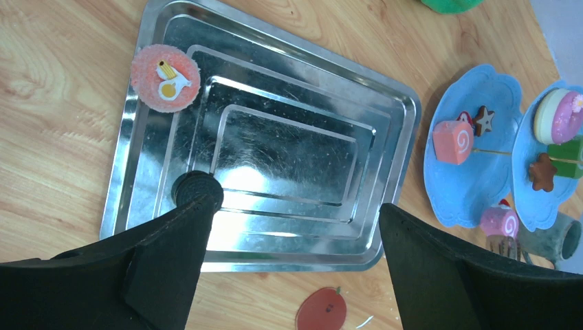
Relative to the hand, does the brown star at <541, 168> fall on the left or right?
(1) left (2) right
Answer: 2
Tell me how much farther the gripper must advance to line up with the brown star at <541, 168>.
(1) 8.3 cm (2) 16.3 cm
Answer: 2
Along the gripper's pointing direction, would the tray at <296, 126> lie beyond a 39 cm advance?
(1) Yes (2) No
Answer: 2
